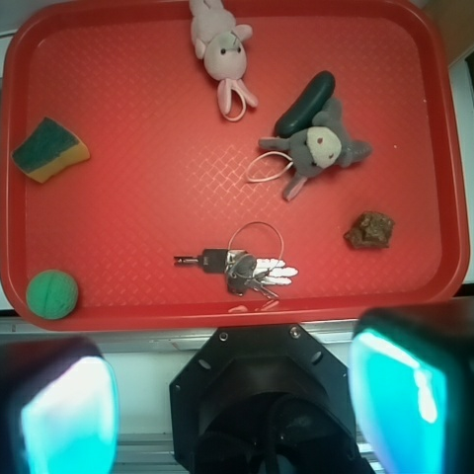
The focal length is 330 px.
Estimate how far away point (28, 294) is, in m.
0.266
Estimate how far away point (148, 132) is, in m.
0.296
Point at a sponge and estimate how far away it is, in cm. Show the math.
Position in the image: (52, 148)
Opposite edges: (30, 177), (71, 132)
Size in pixels = √((71 − 30)² + (177 − 132)²) = 61 px
Actual size ≈ 5.4 cm
Distance from the camera = focal length × actual size ÷ size in pixels = 330 × 5.4 ÷ 61 = 29.2 cm
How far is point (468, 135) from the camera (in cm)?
31.2
